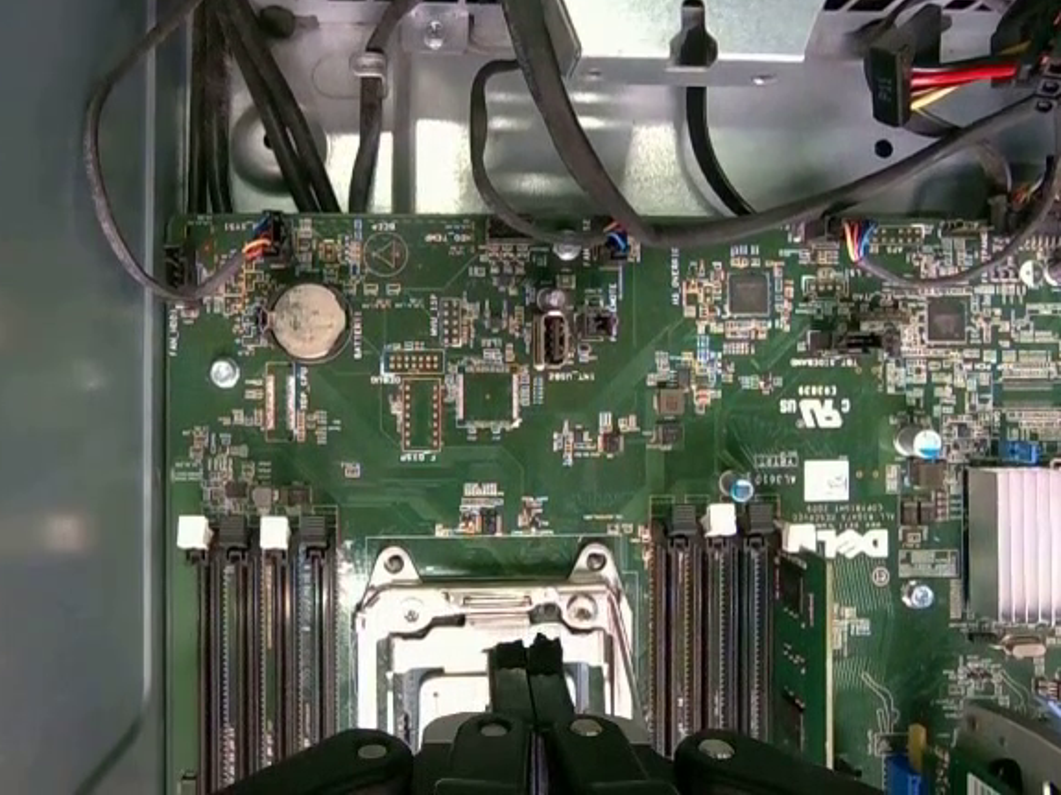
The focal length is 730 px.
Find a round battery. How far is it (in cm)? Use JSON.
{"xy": [309, 320], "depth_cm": 19.6}
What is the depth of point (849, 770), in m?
0.20
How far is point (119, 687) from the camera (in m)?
0.18
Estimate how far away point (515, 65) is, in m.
0.22
